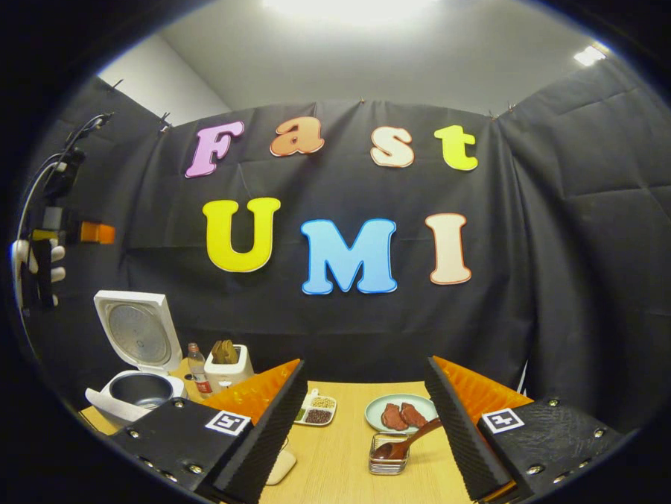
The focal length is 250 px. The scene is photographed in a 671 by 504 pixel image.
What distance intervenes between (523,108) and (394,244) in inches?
40.29

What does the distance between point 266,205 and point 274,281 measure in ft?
1.061

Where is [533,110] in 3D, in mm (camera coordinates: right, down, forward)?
(854, -762, 608)

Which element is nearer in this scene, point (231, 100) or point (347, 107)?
point (347, 107)

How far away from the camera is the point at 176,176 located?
2.926ft

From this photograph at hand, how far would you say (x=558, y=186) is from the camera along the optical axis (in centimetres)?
56.8

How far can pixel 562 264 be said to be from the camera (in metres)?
0.572

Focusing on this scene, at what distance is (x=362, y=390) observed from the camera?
650 mm

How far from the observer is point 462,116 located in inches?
35.05

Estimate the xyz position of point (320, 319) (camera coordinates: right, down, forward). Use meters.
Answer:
(-0.058, 0.276, 0.838)

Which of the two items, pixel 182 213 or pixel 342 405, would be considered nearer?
pixel 342 405

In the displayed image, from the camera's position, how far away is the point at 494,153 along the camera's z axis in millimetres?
850

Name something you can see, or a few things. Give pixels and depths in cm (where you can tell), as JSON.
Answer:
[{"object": "toaster", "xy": [226, 369], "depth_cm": 54.0}, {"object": "small bottle", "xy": [195, 369], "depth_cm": 54.8}, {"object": "wire chopstick holder", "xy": [386, 462]}, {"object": "divided dish", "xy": [316, 410], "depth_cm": 53.0}, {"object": "wooden table", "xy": [334, 489]}, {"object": "cooker", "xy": [133, 388]}]

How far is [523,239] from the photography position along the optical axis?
0.767 metres

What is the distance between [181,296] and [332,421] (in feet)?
2.627

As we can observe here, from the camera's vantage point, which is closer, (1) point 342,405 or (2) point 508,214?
(1) point 342,405

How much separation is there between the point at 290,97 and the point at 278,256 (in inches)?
78.94

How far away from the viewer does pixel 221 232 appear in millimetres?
869
